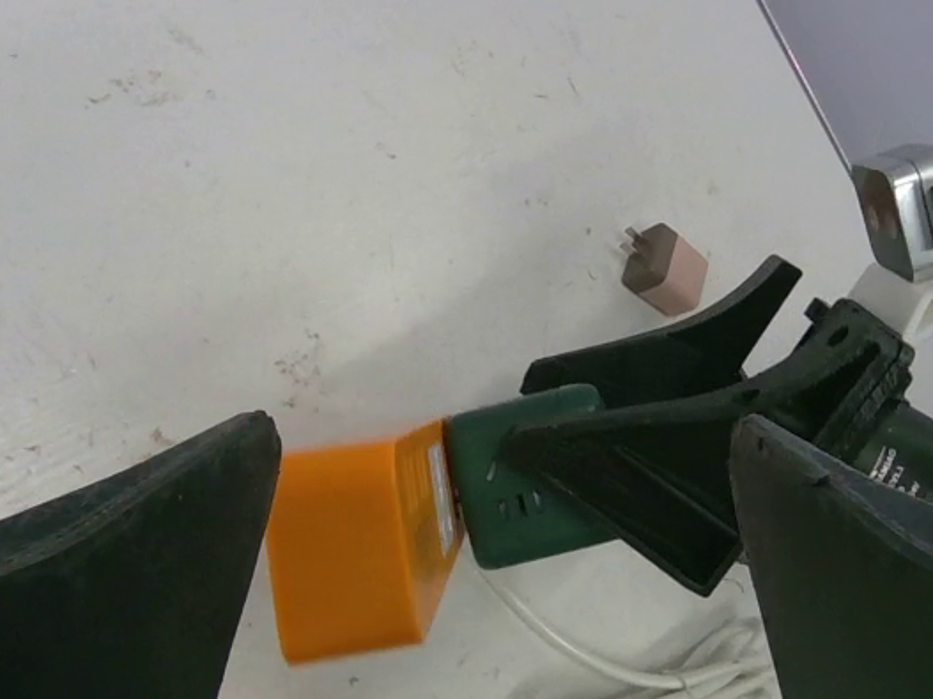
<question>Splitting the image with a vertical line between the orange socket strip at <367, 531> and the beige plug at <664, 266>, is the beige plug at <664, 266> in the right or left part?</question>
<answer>Right.</answer>
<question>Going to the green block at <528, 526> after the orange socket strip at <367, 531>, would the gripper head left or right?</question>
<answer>Right.</answer>
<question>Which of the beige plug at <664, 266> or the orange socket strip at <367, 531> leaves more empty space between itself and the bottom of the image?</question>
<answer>The beige plug.</answer>
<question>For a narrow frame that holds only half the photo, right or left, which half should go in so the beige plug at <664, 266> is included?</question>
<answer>Right.</answer>
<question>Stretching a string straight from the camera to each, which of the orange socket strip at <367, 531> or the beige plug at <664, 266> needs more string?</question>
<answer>The beige plug.</answer>
